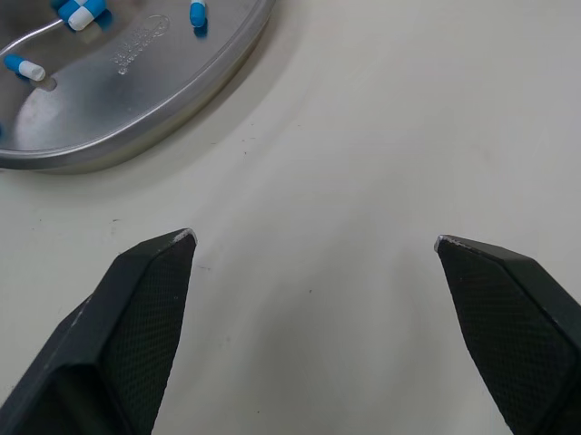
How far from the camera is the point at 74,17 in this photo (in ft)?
0.586

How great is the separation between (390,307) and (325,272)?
0.026 metres

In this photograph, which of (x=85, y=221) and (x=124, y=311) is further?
(x=85, y=221)

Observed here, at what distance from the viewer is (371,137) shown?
154 mm

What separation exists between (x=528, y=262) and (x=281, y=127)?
11.1cm

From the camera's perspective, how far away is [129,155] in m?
0.150

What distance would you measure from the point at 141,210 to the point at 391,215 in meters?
0.101

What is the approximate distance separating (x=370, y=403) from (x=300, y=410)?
23 millimetres

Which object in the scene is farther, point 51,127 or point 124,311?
point 51,127

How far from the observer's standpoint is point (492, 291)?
75mm

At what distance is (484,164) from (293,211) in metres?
0.084

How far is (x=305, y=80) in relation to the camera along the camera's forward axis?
165 millimetres

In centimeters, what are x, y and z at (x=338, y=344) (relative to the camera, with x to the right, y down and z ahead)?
(1.7, 4.3, 12.2)

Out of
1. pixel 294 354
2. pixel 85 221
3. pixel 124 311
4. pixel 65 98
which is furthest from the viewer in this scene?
pixel 65 98

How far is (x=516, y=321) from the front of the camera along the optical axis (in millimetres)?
67

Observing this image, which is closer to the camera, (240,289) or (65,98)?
(240,289)

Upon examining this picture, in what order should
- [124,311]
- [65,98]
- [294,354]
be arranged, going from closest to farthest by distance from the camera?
[124,311] → [294,354] → [65,98]

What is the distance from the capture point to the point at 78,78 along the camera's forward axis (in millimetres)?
168

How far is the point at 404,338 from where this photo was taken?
0.388 ft

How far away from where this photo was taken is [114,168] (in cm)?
15.1

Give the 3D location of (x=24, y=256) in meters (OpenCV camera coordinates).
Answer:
(-0.104, 0.014, 0.138)

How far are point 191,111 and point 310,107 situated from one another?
2.08 inches

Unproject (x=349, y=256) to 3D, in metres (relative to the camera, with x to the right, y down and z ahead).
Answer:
(0.023, 0.013, 0.134)
